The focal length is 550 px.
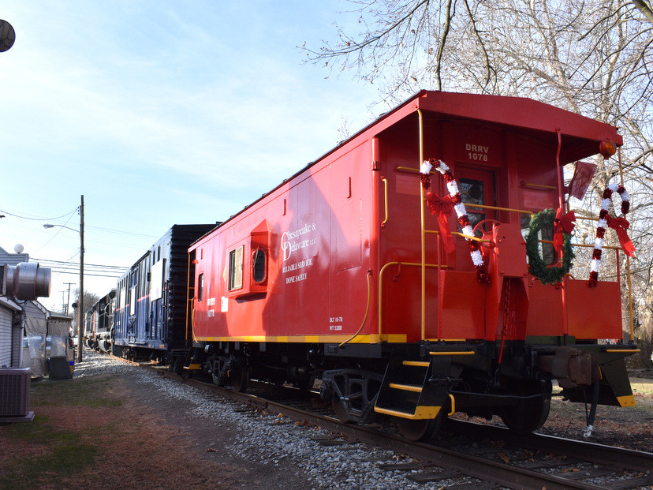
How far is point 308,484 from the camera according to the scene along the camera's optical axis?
5.08m

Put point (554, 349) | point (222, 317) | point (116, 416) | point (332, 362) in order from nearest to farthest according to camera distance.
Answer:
point (554, 349) < point (332, 362) < point (116, 416) < point (222, 317)

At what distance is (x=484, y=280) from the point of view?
5550 mm

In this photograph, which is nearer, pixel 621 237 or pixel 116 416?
pixel 621 237

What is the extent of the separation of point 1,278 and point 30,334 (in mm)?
15423

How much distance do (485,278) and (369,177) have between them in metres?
1.66

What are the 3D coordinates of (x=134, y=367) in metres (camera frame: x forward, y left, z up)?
(20.86, 7.27, -4.63)

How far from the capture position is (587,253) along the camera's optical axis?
60.2 feet

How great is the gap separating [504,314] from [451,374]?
32.5 inches

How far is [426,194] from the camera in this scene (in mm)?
5499

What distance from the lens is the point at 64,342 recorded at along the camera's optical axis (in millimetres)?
19087

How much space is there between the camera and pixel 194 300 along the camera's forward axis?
13452mm

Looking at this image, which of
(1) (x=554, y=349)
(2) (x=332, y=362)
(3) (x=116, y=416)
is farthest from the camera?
(3) (x=116, y=416)

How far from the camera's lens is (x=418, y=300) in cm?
597

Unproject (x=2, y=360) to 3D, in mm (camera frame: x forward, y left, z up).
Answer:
(15250, 8995, -3220)

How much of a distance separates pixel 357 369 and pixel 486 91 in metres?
8.48

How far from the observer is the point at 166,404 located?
34.0 feet

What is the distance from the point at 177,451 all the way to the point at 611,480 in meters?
4.51

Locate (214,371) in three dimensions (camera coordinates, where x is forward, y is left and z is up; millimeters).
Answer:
(12386, 2521, -2828)

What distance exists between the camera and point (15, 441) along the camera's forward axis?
23.6 ft

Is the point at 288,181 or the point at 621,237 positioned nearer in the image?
the point at 621,237

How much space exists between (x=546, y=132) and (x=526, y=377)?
2.77 meters

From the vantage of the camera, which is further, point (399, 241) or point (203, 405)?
point (203, 405)
